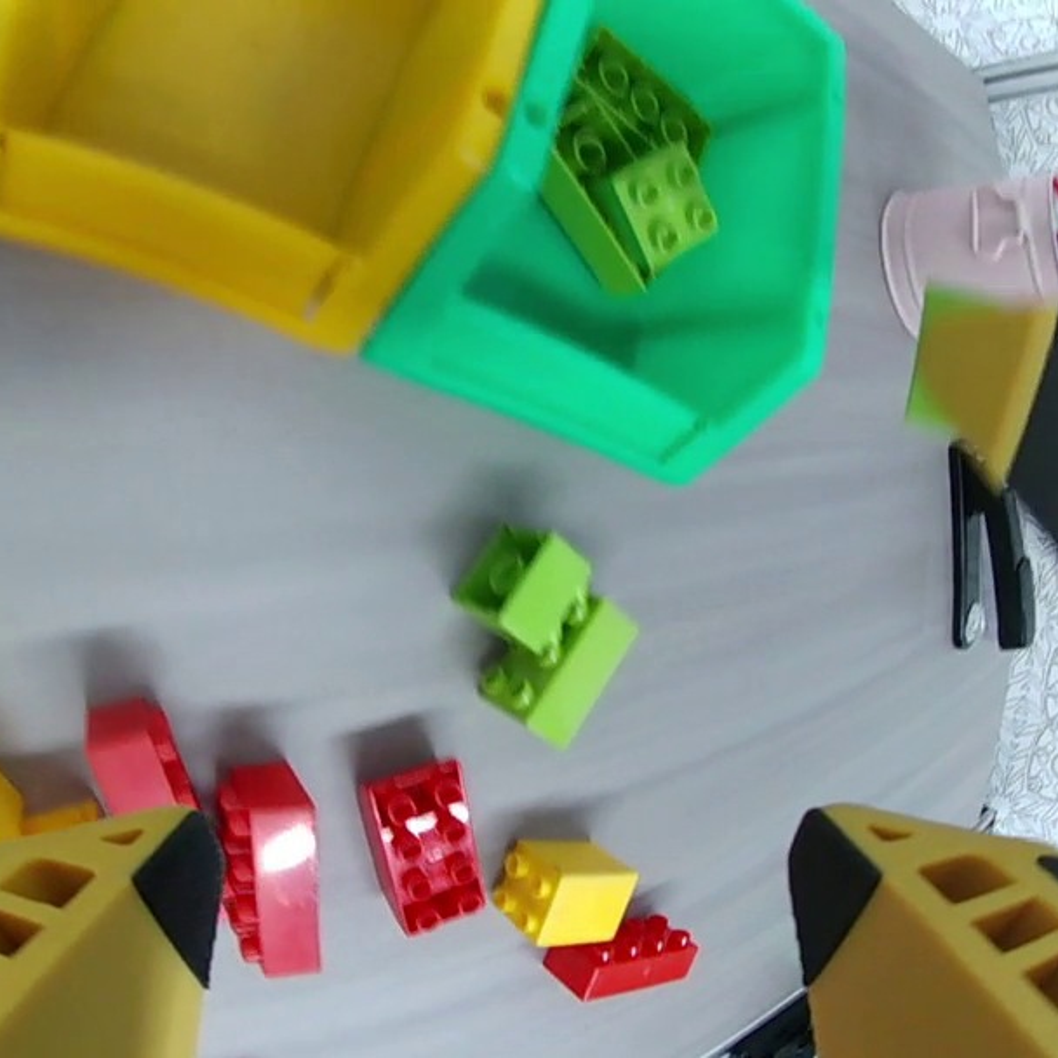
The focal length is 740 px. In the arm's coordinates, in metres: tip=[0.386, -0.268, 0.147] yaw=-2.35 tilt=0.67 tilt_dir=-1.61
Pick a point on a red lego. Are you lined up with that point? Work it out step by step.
Red lego: at (418, 829)
Going straight down, the gripper lands at: (255, 658)
Gap right in the picture ≈ 0.045 m
Gap up in the picture ≈ -0.057 m
Picture right, in the arm's axes = (cos(yaw), sin(yaw)) = (cos(-2.35), sin(-2.35)) = (-0.703, -0.711)
Picture up, in the arm's axes = (-sin(yaw), cos(yaw)) = (0.711, -0.703)
Move = gap right · picture right + gap up · picture up = 0.045 · (-0.703, -0.711) + (-0.057) · (0.711, -0.703) = (-0.072, 0.008) m
New position = tip + move = (0.386, -0.268) + (-0.072, 0.008) = (0.314, -0.260) m
Distance to move = √((-0.072)² + 0.008²) = 0.072 m
Lined up (within 0.02 m)? 0.072 ≥ 0.02, so no
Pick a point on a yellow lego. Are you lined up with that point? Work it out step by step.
Yellow lego: at (562, 890)
Going straight down, the gripper lands at: (255, 658)
Gap right in the picture ≈ 0.093 m
Gap up in the picture ≈ -0.089 m
Picture right, in the arm's axes = (cos(yaw), sin(yaw)) = (cos(-2.35), sin(-2.35)) = (-0.703, -0.711)
Picture up, in the arm's axes = (-sin(yaw), cos(yaw)) = (0.711, -0.703)
Move = gap right · picture right + gap up · picture up = 0.093 · (-0.703, -0.711) + (-0.089) · (0.711, -0.703) = (-0.129, -0.004) m
New position = tip + move = (0.386, -0.268) + (-0.129, -0.004) = (0.257, -0.272) m
Distance to move = √((-0.129)² + (-0.004)²) = 0.129 m
Lined up (within 0.02 m)? 0.129 ≥ 0.02, so no
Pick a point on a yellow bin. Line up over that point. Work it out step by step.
Yellow bin: at (268, 159)
Going straight down, the gripper lands at: (255, 658)
Gap right in the picture ≈ -0.003 m
Gap up in the picture ≈ 0.148 m
Picture right, in the arm's axes = (cos(yaw), sin(yaw)) = (cos(-2.35), sin(-2.35)) = (-0.703, -0.711)
Picture up, in the arm's axes = (-sin(yaw), cos(yaw)) = (0.711, -0.703)
Move = gap right · picture right + gap up · picture up = -0.003 · (-0.703, -0.711) + 0.148 · (0.711, -0.703) = (0.107, -0.102) m
New position = tip + move = (0.386, -0.268) + (0.107, -0.102) = (0.493, -0.370) m
Distance to move = √(0.107² + (-0.102)²) = 0.148 m
Lined up already (within 0.02 m)? 0.148 ≥ 0.02, so no
